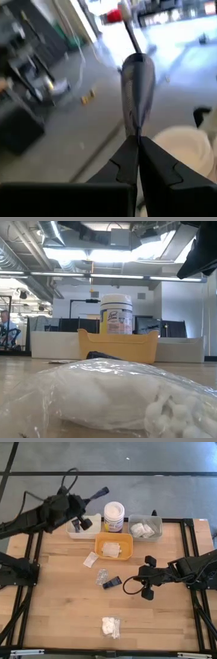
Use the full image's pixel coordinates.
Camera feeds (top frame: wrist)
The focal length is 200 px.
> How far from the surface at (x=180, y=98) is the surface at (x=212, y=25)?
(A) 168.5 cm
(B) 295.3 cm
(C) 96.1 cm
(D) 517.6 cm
A
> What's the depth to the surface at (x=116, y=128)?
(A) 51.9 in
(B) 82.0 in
B
